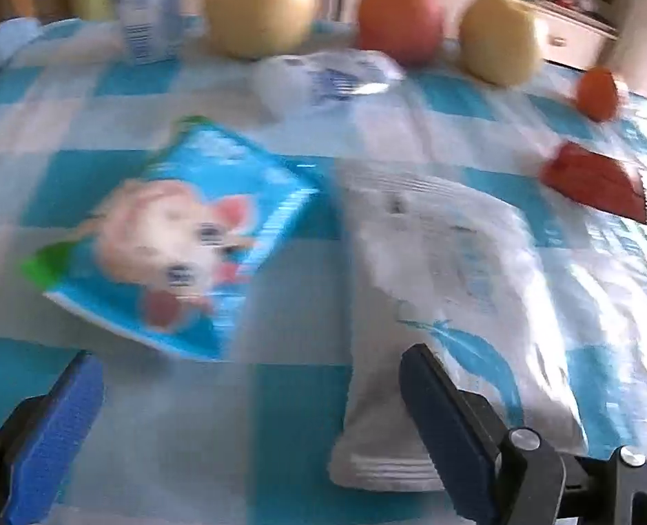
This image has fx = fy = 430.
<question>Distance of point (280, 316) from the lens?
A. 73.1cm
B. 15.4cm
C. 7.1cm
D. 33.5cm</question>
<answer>B. 15.4cm</answer>
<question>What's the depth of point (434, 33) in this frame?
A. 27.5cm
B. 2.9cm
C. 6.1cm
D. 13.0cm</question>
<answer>A. 27.5cm</answer>
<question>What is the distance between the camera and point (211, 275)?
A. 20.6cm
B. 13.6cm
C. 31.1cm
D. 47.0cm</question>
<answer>B. 13.6cm</answer>
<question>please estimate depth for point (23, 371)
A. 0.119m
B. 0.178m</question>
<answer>A. 0.119m</answer>
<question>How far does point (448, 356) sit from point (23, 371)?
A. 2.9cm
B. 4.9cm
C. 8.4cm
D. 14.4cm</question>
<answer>D. 14.4cm</answer>
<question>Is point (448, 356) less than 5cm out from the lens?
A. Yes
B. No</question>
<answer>B. No</answer>
